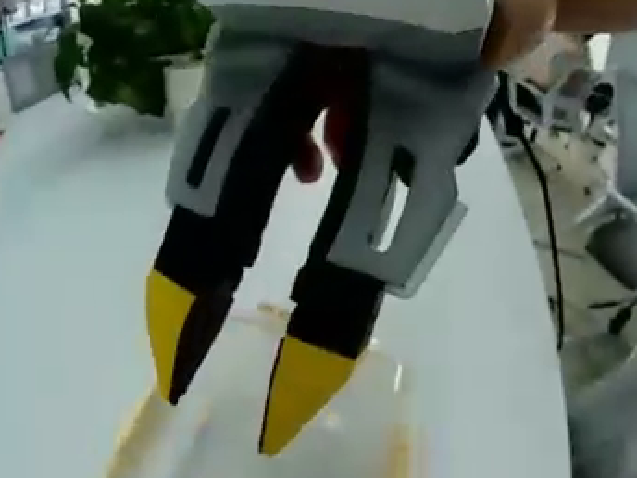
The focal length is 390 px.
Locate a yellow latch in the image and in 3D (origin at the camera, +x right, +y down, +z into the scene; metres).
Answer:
(139, 438), at (-0.110, 0.117, 0.200)

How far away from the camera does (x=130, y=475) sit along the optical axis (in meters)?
0.179

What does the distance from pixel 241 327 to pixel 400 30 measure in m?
0.241

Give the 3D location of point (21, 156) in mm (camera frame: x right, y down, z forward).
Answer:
(-530, -176, 555)

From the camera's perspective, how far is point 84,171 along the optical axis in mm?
485

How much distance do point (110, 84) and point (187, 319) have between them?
591 millimetres

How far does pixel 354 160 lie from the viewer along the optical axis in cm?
10.5

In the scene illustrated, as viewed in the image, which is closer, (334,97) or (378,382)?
(334,97)

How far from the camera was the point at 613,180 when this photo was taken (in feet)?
2.876

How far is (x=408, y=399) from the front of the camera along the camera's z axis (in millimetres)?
240

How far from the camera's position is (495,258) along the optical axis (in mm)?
376

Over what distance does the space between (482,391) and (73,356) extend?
30.2 centimetres

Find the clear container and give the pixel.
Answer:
(267,473)

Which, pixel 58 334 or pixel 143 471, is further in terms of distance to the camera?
pixel 58 334

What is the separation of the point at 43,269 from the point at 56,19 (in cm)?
554.1

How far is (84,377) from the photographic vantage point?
0.755ft

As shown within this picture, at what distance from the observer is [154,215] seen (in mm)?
393

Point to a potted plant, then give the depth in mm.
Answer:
(136, 37), 463 mm

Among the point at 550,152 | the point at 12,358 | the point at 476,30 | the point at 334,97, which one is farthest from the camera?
the point at 550,152

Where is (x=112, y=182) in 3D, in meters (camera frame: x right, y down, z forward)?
(-0.263, -0.082, 0.456)
